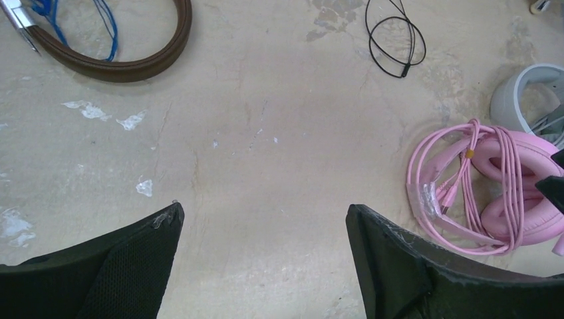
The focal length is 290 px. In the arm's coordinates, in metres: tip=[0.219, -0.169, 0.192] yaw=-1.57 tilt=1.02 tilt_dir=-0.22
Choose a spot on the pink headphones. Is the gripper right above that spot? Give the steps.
Pink headphones: at (519, 220)
Where the gripper would land: (223, 207)
Error right in the image: about 0.364 m
Error up in the image: about -0.017 m
Image right, in the arm's axes = (cos(yaw), sin(yaw)) = (cos(-1.57), sin(-1.57)) = (0.001, -1.000)
Image up, in the arm's axes = (-sin(yaw), cos(yaw)) = (1.000, 0.001)
Move = error right * image right + error up * image up = 0.364 * (0.001, -1.000) + (-0.017) * (1.000, 0.001) = (-0.017, -0.364) m
Goal = tip + move = (0.219, -0.169) + (-0.017, -0.364) = (0.202, -0.533) m
Length of the move = sqrt((-0.017)^2 + (-0.364)^2) = 0.364 m
Lined up (within 0.02 m)? 0.364 >= 0.02, so no
